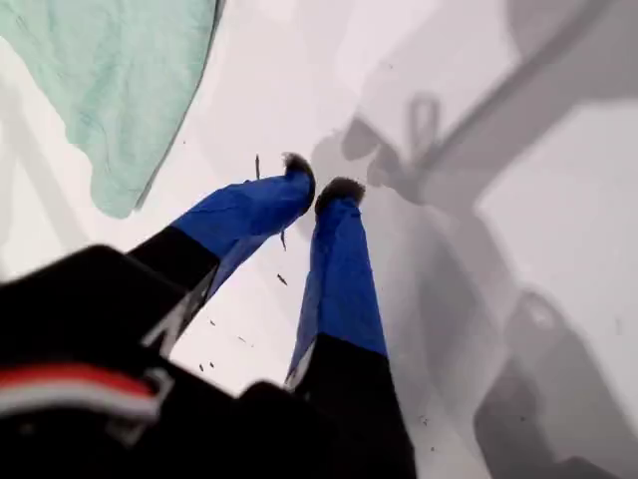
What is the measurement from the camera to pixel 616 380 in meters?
0.145

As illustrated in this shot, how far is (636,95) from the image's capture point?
0.389ft

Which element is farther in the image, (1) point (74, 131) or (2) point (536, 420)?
(1) point (74, 131)

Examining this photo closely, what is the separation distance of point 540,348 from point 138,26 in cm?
20.5

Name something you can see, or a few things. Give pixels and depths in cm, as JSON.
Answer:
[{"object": "shirt", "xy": [120, 80], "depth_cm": 24.0}]

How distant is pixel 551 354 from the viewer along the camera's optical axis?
0.155 m

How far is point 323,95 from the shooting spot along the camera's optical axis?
0.173 m

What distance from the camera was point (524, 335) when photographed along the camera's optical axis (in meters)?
0.158

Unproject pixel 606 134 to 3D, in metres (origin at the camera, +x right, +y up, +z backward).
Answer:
(0.074, 0.027, -0.125)

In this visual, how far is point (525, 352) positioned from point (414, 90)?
9.2 cm

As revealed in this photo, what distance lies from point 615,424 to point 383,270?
8.6 centimetres

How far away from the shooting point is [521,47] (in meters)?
0.130

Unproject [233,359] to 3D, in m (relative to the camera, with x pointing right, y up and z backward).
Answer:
(-0.044, -0.064, -0.260)

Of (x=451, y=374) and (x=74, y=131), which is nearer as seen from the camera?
(x=451, y=374)

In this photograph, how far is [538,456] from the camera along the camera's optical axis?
0.170 meters

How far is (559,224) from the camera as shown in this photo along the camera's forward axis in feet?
0.458

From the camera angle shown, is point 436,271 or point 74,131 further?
point 74,131

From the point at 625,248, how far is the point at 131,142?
21.9 centimetres
